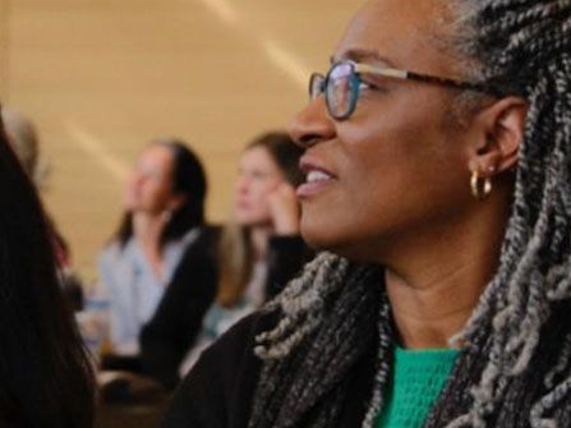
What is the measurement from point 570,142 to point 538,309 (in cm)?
22

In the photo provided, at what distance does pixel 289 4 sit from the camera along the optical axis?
17913 mm

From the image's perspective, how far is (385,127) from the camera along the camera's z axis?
13.5 ft

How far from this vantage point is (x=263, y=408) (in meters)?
4.18

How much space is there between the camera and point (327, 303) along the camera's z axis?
4326 millimetres

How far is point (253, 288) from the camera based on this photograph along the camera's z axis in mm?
15348

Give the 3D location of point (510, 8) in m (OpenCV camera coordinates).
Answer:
(0.23, -0.21, 4.09)

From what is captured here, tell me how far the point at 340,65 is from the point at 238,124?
13842 mm

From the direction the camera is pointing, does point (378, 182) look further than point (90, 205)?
No

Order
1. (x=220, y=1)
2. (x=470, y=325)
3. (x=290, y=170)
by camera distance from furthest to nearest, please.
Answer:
1. (x=220, y=1)
2. (x=290, y=170)
3. (x=470, y=325)

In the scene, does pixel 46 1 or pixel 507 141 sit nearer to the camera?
pixel 507 141

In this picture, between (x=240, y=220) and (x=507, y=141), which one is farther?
(x=240, y=220)

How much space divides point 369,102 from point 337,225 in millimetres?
136

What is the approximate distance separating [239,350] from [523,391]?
1.69 feet

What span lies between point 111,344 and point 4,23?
101 inches

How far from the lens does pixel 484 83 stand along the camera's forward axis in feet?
13.5

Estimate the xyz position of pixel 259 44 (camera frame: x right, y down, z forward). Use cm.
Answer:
(-11, -76, 1796)

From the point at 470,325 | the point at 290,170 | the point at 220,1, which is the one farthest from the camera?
the point at 220,1

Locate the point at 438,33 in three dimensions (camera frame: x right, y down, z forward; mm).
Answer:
(157, -185, 4120)

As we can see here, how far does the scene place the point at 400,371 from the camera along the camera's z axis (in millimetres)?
4179

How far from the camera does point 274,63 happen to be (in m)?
18.0

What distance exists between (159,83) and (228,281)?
8.72 feet

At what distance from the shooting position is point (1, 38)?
1829 centimetres
